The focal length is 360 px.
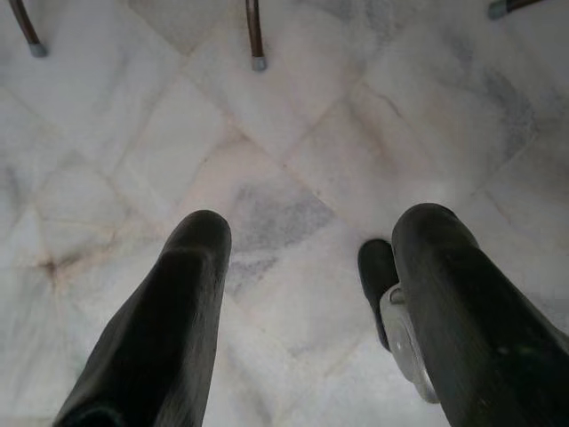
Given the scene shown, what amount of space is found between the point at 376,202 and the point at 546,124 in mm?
285

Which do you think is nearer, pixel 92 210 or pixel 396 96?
pixel 396 96

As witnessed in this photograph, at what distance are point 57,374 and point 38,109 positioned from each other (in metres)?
0.506

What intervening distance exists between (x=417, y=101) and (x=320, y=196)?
0.719 ft

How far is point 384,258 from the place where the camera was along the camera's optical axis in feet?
1.816

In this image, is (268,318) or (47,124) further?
(47,124)

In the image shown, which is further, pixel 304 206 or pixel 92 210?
pixel 92 210

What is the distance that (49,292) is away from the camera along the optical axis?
2.259 ft

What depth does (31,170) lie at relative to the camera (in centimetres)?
69.2

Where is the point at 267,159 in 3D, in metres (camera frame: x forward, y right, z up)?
(0.619, -0.032, 0.091)

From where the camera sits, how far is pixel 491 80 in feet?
1.877

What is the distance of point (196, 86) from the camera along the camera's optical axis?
0.640m

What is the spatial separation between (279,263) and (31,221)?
0.488 meters

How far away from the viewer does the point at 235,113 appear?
0.628 metres

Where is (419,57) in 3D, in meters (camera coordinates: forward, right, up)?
(0.588, 0.218, 0.255)

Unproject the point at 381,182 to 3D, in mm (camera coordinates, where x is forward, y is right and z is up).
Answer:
(591, 156, 50)

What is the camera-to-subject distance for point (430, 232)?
0.087 metres

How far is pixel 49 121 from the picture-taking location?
686mm

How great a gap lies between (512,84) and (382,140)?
0.716 ft

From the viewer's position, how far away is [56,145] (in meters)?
0.683

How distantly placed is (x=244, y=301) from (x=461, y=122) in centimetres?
46.3
